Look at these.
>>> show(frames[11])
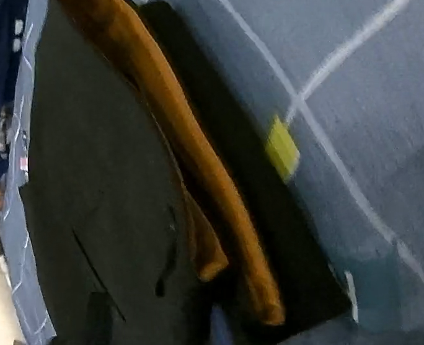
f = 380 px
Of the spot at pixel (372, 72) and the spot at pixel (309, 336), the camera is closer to the spot at pixel (372, 72).
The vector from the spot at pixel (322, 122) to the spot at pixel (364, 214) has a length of 3.2 cm.
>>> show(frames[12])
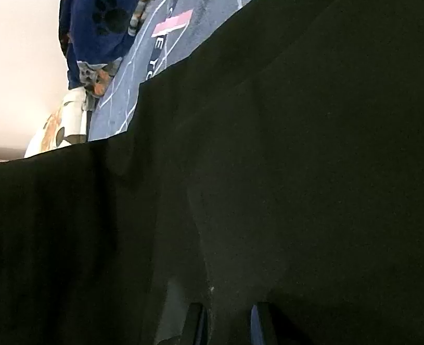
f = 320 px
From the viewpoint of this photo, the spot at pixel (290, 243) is 11.1 cm away.
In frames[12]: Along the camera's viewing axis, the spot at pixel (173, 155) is 20.1 cm out.
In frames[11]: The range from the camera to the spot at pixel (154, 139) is 12.8 cm.
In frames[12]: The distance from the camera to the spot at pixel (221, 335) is 13.1 cm.
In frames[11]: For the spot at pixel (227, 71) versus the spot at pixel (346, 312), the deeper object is the spot at pixel (227, 71).
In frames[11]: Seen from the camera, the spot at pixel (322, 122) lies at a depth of 12.0 cm.
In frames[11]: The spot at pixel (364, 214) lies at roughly 11.0 cm from the camera.
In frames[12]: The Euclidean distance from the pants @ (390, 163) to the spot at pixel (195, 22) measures 22.0 cm.
